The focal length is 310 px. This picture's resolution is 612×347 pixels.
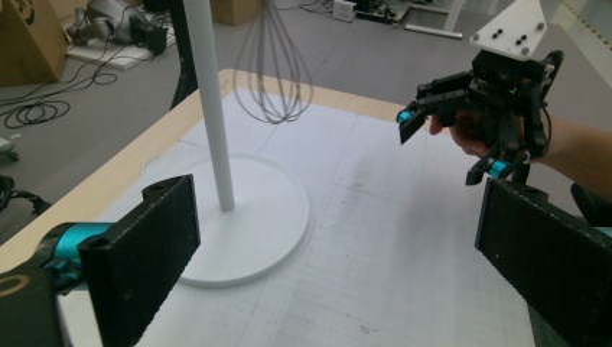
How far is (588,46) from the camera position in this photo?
281.9cm

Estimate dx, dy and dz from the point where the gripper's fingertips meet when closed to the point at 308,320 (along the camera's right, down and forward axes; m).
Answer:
(-0.008, 0.138, 0.197)

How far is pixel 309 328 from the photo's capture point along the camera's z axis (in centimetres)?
30.5

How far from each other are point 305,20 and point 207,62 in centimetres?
286.8

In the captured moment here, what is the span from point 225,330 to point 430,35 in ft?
10.09

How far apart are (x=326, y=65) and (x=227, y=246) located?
2.02m

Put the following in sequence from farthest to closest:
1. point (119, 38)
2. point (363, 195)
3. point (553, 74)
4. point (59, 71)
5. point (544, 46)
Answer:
1. point (544, 46)
2. point (119, 38)
3. point (59, 71)
4. point (363, 195)
5. point (553, 74)

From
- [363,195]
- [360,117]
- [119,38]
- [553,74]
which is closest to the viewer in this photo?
[553,74]

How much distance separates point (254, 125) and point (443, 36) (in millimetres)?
2826

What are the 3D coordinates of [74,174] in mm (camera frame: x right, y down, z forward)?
(-972, 2, 1302)

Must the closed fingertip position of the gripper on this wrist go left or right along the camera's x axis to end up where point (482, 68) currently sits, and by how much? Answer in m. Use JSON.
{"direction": "right", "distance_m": 0.165}

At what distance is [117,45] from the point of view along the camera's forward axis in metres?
2.11

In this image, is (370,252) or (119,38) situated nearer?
(370,252)

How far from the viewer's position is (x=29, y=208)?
115.8 cm

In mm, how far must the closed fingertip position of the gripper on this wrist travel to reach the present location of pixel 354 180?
353

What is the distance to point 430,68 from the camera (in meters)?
2.25

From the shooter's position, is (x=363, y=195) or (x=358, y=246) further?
(x=363, y=195)

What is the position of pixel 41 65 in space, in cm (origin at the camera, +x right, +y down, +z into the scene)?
(-148.0, -60.2, 173.6)

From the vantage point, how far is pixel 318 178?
1.503 ft

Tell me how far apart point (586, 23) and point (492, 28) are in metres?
4.31

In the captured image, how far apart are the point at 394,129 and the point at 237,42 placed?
2131 millimetres

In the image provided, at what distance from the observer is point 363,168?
0.48 metres

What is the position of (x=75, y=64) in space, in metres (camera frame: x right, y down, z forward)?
(-1.466, -0.695, 1.976)

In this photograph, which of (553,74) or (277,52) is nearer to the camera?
(553,74)

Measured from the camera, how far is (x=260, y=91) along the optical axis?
0.63 meters

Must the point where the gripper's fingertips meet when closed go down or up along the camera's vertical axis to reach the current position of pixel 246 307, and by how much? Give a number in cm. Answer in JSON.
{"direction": "down", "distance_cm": 12.7}

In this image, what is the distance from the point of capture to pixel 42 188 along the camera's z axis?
1235 mm
